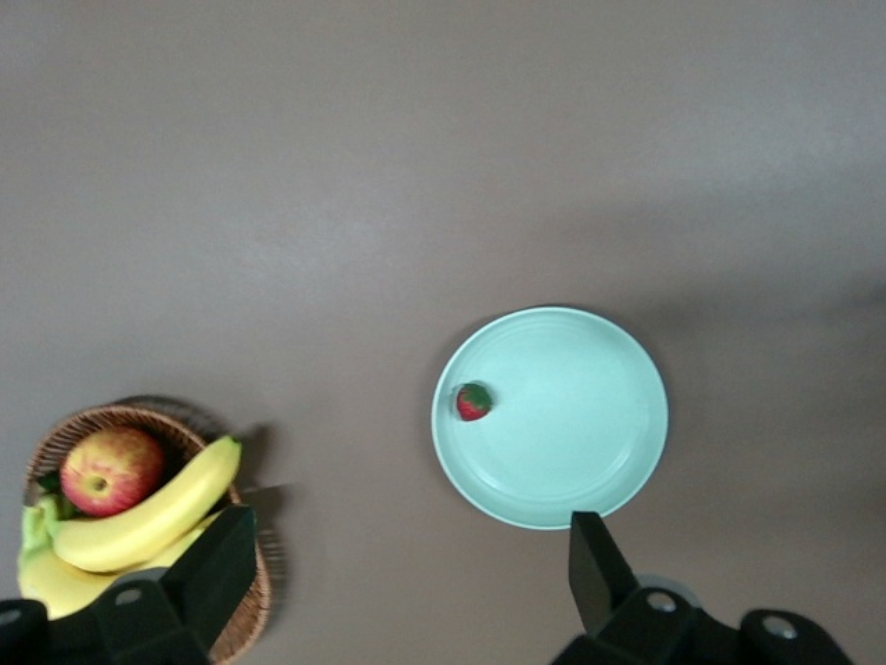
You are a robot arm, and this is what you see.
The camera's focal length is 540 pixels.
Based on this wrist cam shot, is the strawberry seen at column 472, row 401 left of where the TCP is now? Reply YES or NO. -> NO
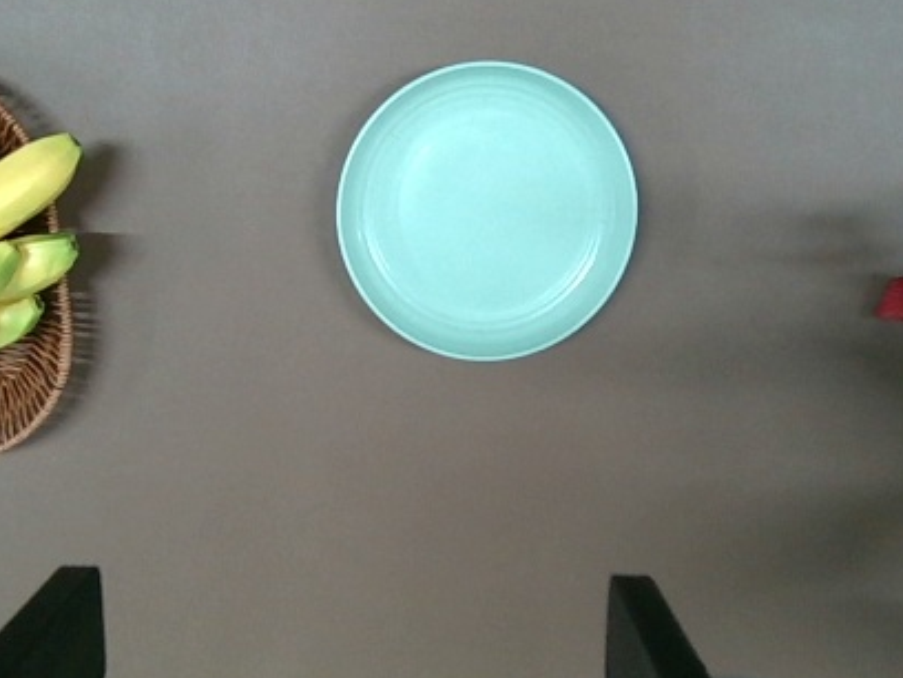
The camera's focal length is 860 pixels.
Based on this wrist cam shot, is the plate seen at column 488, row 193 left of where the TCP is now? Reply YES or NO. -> NO
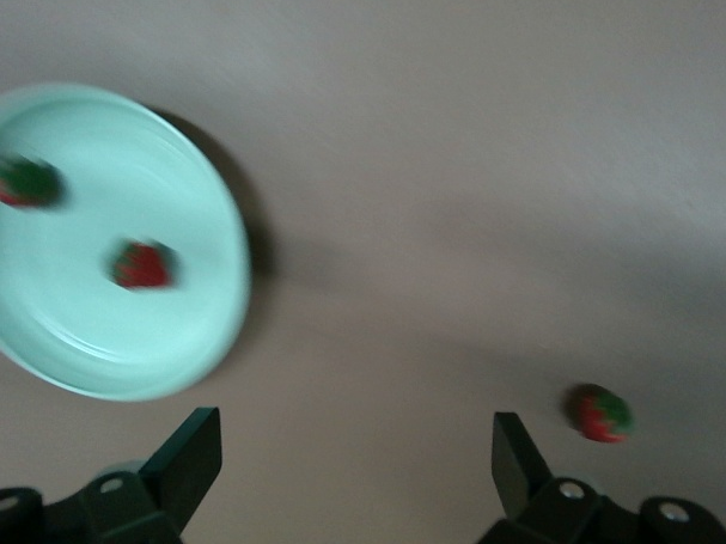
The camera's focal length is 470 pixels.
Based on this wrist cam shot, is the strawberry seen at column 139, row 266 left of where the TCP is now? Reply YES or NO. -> YES
